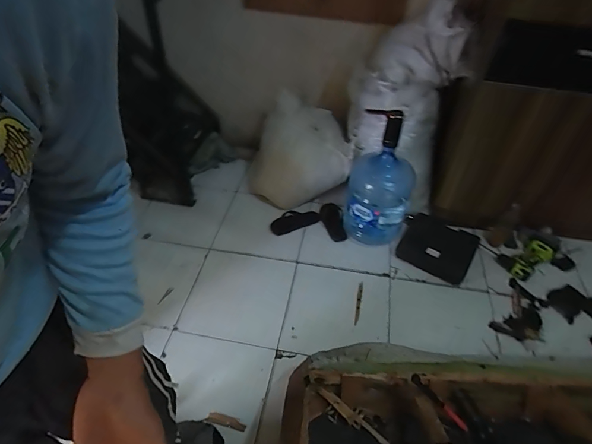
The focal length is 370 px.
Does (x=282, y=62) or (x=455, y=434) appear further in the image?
(x=282, y=62)

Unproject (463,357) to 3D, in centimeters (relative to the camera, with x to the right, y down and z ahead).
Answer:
(57.5, 46.6, 126.1)

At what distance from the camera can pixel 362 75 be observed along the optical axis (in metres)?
1.49

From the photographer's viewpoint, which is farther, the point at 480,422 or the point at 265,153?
the point at 265,153

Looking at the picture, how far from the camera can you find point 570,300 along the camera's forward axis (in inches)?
55.34

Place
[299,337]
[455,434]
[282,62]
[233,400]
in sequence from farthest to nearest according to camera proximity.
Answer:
[282,62] > [299,337] > [233,400] > [455,434]

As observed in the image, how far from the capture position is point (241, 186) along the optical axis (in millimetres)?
1786

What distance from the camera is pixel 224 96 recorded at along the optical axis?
185.3 centimetres

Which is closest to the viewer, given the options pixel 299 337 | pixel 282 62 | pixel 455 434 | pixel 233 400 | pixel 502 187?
pixel 455 434

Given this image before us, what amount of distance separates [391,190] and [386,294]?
1.380ft

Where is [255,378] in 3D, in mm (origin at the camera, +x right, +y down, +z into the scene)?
(-135, 521, 1223)

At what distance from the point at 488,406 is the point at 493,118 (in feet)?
3.31

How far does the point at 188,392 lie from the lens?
3.860 feet

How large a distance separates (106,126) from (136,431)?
0.32 meters

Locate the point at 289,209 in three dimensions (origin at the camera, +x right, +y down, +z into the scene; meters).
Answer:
(-0.031, -0.057, 1.700)

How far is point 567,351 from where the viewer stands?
130.8cm

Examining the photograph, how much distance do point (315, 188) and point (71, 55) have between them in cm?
143.0

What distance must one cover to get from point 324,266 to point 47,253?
1.21m

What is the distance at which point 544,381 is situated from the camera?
1.07 metres

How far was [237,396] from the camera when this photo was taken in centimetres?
118.2

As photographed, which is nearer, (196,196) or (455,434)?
(455,434)

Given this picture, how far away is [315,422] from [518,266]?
103.3 cm

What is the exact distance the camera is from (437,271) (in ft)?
4.92
